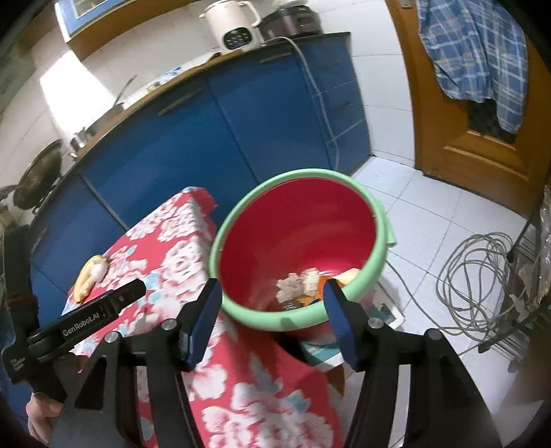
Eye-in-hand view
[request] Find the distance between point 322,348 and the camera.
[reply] Approx. 0.364 m
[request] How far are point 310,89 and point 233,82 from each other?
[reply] Approx. 0.345 m
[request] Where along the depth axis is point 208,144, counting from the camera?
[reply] Approx. 0.613 m
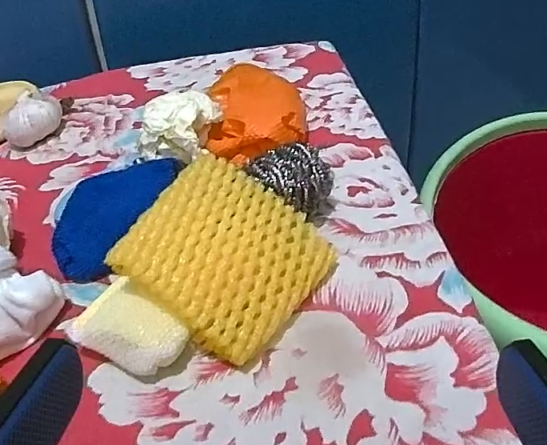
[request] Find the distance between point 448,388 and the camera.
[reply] Approx. 0.188 m
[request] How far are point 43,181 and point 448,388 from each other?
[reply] Approx. 0.299 m
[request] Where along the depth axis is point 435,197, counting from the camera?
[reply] Approx. 0.318 m
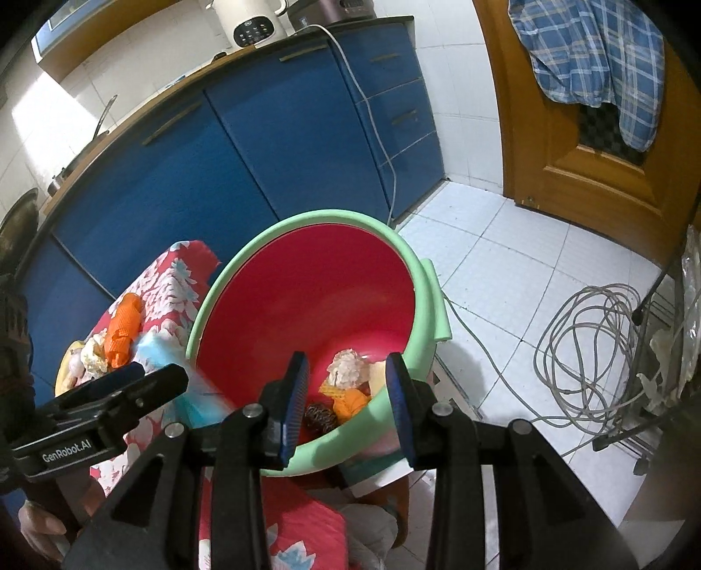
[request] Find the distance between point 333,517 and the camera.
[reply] Approx. 0.174 m
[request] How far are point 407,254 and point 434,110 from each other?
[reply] Approx. 1.018 m
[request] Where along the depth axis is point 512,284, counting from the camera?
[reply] Approx. 0.717 m
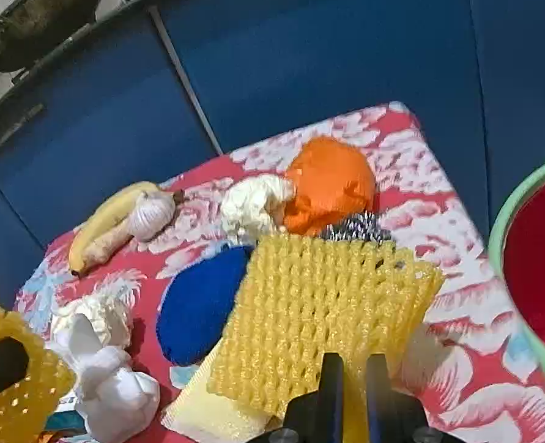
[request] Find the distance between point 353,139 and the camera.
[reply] Approx. 0.369 m
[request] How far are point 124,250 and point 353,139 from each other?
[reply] Approx. 0.268 m
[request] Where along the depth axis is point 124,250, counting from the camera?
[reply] Approx. 0.391 m
